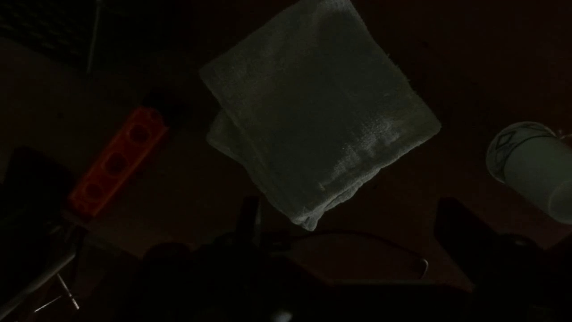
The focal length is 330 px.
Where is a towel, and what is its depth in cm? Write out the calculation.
Pixel: (324, 115)
Edges: (251, 34), (362, 184)
Size in the image = sqrt((362 - 251)**2 + (184 - 34)**2) = 187 px
True size ~ 19.6 cm
Distance from the camera = focal length * true size / size in the image = 330 * 19.6 / 187 = 34.6 cm
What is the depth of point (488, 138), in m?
0.370
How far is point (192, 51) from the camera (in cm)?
35.7
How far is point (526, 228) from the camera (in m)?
0.417
